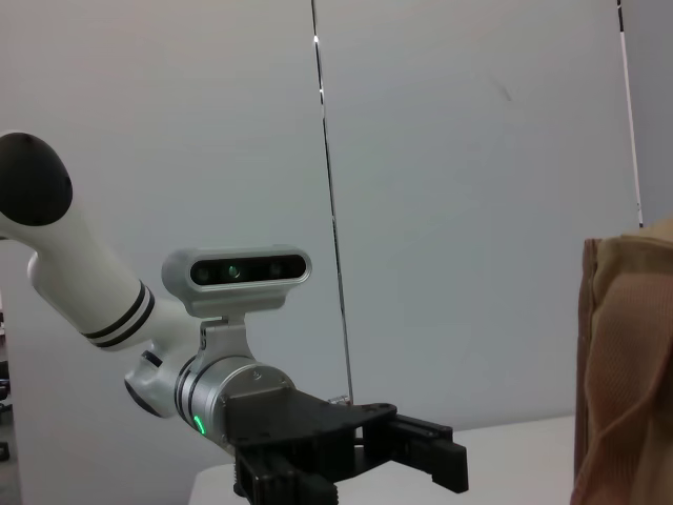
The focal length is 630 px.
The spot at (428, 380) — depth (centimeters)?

84.4 cm

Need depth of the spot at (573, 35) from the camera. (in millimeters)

840 mm

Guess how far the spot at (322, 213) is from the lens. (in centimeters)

81.4 cm

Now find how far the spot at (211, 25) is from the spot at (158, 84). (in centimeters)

9.8 cm

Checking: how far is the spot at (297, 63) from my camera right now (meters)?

0.801 m

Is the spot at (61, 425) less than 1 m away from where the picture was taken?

Yes

